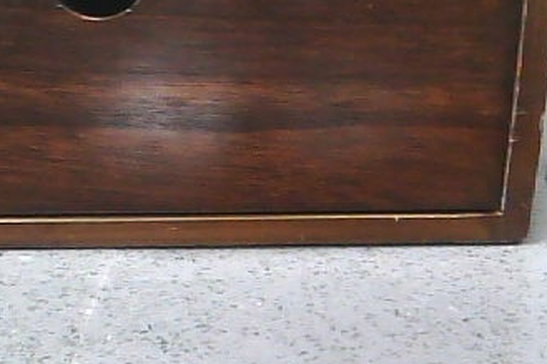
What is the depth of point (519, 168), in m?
0.333
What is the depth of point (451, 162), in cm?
33.3
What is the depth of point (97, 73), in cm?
32.1
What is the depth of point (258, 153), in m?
0.334
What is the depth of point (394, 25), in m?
0.314
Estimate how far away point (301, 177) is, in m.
0.337
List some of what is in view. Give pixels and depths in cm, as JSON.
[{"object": "dark wooden drawer cabinet", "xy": [369, 60], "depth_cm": 31.8}]
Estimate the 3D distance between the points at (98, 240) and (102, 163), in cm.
3.3
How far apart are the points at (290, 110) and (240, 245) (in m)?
0.061
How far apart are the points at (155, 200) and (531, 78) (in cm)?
15.8
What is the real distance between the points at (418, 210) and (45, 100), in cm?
15.8
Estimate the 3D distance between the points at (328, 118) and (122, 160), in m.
0.085
